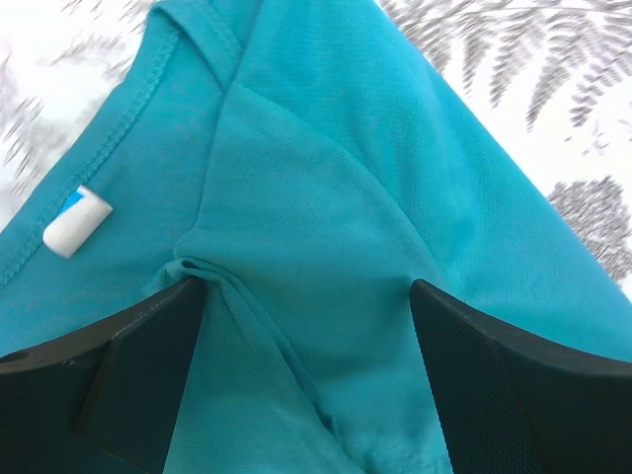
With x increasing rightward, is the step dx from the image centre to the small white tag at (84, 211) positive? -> no
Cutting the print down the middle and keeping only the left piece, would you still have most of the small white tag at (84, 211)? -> yes
